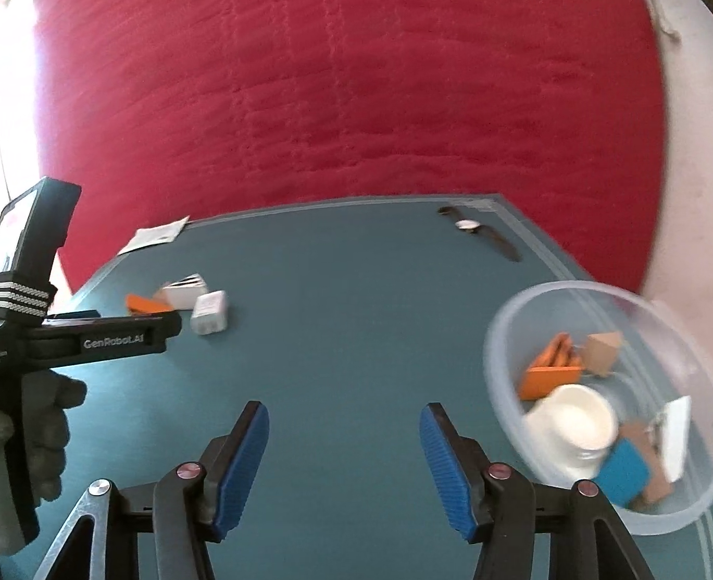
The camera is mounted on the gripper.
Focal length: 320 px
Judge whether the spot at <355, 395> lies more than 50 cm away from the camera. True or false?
false

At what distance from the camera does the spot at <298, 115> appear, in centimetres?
53.3

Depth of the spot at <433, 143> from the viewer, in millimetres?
545

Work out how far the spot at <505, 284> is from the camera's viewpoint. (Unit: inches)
12.3

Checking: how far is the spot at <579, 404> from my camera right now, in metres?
0.155

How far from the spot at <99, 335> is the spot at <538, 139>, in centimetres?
70.2

